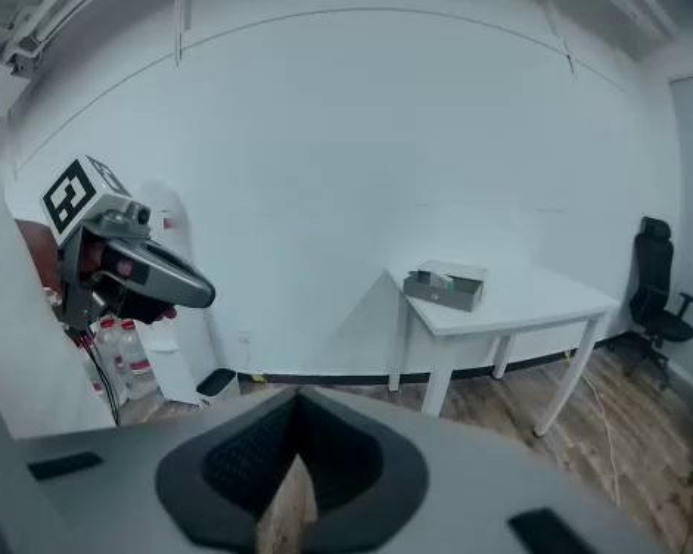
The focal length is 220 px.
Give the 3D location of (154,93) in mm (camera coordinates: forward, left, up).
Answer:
(611, 833, 879)

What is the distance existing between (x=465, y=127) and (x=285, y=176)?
31.97 inches

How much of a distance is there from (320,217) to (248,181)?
1.085 feet

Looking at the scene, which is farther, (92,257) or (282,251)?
(282,251)

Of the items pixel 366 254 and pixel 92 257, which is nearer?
pixel 92 257

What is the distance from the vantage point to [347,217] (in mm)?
893

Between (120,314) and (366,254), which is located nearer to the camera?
(120,314)

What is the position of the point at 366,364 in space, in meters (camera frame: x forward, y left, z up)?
(1.106, -0.111, -0.444)

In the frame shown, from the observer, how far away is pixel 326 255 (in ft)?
3.04

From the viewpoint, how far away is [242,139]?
750mm

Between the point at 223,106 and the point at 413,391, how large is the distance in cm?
162.6

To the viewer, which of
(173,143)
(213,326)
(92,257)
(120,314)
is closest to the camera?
(92,257)

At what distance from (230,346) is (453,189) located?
1.27 metres

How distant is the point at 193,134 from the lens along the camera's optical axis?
70.6 cm

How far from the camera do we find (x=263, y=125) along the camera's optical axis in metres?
0.75

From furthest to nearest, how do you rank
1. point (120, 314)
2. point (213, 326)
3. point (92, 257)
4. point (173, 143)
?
point (213, 326), point (173, 143), point (120, 314), point (92, 257)

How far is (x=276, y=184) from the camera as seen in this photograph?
823 mm

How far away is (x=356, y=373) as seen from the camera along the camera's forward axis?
111.6 centimetres

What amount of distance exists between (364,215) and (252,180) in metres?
0.48

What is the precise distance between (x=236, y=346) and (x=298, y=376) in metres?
0.36

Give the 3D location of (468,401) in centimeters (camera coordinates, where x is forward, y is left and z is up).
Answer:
(106.7, -66.9, -64.6)

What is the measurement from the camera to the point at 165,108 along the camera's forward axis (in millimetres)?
647

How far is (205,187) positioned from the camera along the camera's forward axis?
77.8 centimetres
